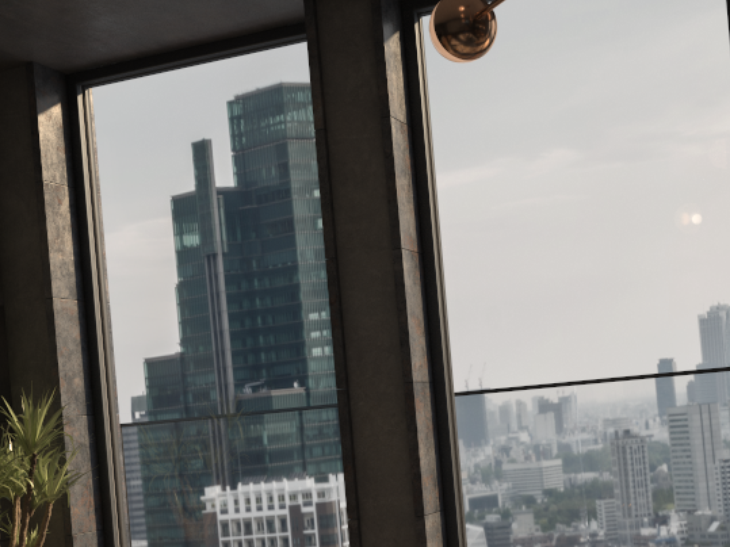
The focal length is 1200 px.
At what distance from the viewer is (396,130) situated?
5.52m

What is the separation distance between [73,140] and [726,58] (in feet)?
11.0

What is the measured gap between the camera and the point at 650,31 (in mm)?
5336

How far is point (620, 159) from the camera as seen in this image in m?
5.34

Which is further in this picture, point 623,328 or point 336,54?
point 336,54

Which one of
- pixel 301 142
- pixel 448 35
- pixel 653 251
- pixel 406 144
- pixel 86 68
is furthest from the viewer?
pixel 86 68

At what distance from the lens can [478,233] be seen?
5.58 metres

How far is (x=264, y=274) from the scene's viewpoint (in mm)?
6019

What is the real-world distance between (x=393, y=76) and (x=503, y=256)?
96 cm

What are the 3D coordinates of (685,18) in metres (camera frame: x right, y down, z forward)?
(1.39, -1.10, 5.28)

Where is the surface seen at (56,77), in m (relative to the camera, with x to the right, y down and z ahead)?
(-1.60, -1.00, 6.47)

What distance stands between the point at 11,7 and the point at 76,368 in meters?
1.80

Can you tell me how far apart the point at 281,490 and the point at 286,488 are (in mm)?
34

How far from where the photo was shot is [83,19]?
5776mm

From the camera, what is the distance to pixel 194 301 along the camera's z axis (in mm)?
6172

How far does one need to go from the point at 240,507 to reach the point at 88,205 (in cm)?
180

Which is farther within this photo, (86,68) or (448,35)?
(86,68)

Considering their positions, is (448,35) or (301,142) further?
(301,142)

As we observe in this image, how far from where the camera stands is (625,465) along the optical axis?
5205 millimetres

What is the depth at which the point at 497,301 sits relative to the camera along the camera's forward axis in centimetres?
552

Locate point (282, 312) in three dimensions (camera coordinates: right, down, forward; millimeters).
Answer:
(-407, 195, 5963)

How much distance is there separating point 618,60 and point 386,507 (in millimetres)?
2246

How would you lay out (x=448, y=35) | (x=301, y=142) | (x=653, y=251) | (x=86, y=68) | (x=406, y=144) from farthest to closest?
(x=86, y=68), (x=301, y=142), (x=406, y=144), (x=653, y=251), (x=448, y=35)
